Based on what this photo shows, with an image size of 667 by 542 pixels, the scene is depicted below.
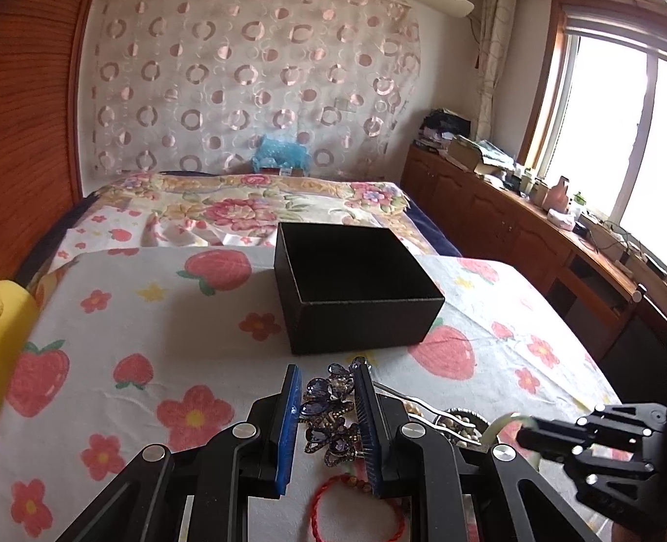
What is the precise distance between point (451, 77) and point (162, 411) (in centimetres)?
262.7

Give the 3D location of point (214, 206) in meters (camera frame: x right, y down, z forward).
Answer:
(-0.458, -0.257, 1.081)

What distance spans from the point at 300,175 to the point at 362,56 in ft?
3.24

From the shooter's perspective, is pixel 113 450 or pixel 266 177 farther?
pixel 266 177

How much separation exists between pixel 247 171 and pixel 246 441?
84.50 inches

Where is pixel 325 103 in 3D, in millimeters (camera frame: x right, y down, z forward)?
(-48, -1177, 1861)

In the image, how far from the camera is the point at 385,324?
0.24 m

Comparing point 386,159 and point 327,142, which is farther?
point 386,159

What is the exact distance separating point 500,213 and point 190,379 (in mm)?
1648

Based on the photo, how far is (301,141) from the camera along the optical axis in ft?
6.53

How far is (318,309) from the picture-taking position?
20.8 cm

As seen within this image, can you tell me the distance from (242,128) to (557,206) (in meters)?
2.00

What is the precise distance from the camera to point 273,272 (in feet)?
1.06

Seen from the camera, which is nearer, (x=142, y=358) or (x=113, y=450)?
(x=113, y=450)

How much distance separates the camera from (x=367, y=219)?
1.24 metres

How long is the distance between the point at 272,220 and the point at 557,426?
3.382 ft

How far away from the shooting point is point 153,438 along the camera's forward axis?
14.8cm

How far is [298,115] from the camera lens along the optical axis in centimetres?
188.7

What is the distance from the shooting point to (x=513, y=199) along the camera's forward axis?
134.4 cm

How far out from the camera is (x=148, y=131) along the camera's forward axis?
62.07 inches

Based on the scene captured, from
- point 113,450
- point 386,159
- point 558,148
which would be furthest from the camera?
point 386,159

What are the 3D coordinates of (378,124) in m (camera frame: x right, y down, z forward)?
(0.329, -1.082, 1.997)

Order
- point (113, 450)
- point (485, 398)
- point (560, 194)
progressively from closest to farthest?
point (113, 450) → point (485, 398) → point (560, 194)
